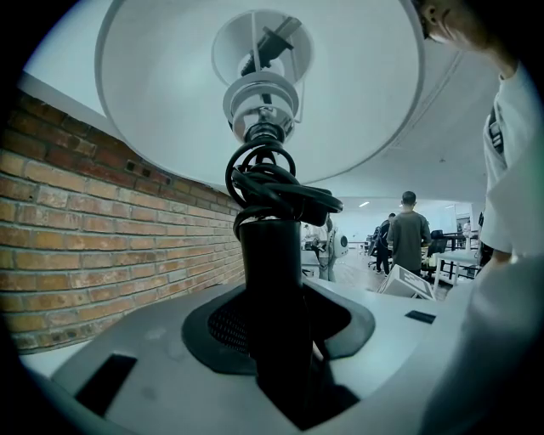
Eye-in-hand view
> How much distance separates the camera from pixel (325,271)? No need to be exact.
Maybe 156 cm.
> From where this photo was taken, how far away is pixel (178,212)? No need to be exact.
It's 57 cm away.
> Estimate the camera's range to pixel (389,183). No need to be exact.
About 276 cm.
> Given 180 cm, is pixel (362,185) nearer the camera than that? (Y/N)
N
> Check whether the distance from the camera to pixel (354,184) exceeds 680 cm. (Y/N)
N
